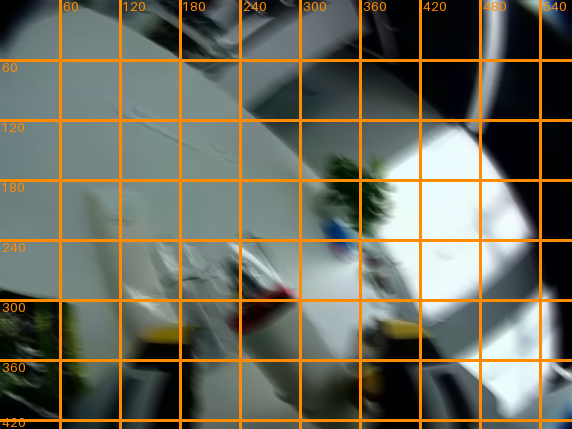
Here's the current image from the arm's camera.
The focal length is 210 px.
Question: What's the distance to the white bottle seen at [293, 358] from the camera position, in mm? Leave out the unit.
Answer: 93

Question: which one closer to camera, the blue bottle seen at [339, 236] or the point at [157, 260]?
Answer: point at [157, 260]

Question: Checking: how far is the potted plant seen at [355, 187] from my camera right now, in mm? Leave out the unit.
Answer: 888

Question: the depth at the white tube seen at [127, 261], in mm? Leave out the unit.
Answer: 138

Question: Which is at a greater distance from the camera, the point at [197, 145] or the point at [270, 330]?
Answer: point at [197, 145]

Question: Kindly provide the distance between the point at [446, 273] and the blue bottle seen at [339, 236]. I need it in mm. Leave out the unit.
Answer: 1935

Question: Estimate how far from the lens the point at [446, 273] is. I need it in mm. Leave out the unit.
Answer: 1786

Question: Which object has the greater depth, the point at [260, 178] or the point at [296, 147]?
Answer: point at [296, 147]

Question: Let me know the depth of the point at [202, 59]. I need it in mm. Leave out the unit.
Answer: 2287

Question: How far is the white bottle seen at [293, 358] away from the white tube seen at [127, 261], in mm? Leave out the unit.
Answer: 147

